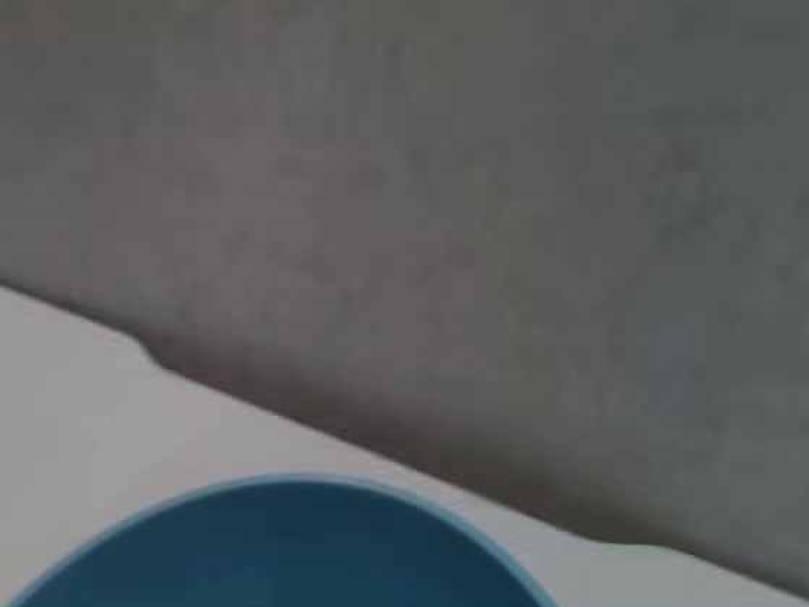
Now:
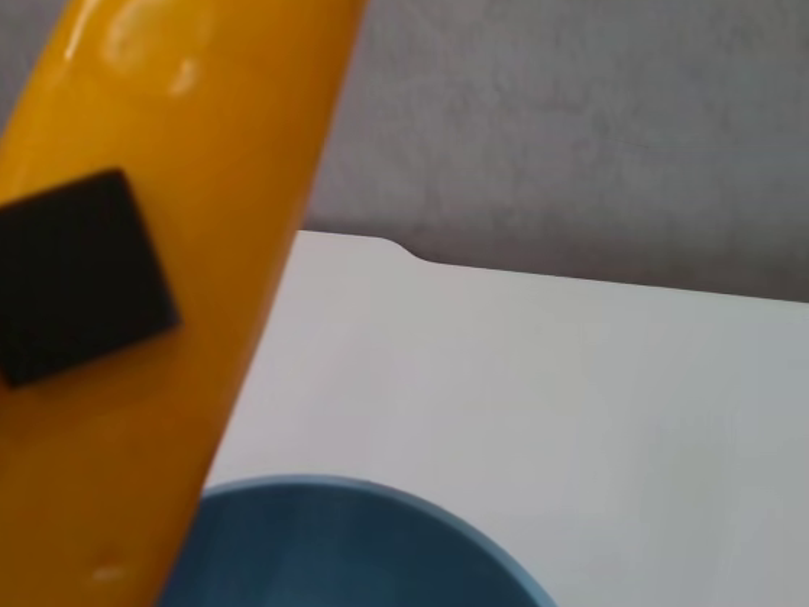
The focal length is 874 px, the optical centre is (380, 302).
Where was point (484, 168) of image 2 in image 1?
[239, 298]
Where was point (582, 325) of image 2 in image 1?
[283, 461]
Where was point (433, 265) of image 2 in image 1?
[168, 372]
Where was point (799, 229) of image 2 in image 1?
[477, 424]
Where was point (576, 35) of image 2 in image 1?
[342, 213]
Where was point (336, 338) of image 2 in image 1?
[49, 417]
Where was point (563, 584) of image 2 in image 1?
out of view
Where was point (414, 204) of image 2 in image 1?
[168, 312]
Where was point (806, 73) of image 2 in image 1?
[504, 300]
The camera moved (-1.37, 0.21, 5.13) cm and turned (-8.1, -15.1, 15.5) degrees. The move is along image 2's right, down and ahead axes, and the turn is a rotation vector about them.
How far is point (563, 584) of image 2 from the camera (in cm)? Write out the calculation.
Same point in image 1: out of view, so can't triangulate
Depth by eye ≈ 36.5 cm
